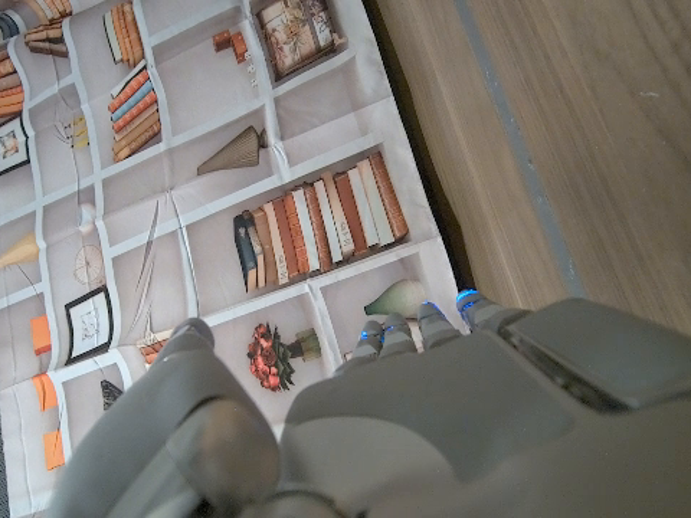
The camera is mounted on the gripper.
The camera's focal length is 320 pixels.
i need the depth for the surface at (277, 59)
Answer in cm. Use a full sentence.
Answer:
The camera sees the surface at (277, 59) at a depth of 55.8 centimetres.
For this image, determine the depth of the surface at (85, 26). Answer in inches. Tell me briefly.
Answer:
The depth of the surface at (85, 26) is 23.8 inches.
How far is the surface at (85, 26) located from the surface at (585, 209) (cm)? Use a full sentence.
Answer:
The vector from the surface at (85, 26) to the surface at (585, 209) has a length of 87.1 centimetres.
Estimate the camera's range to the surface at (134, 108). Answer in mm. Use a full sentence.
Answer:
The estimated depth of the surface at (134, 108) from the camera is 582 millimetres.
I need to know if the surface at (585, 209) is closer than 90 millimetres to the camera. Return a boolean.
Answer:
false
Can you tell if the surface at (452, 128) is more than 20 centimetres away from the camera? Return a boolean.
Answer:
true
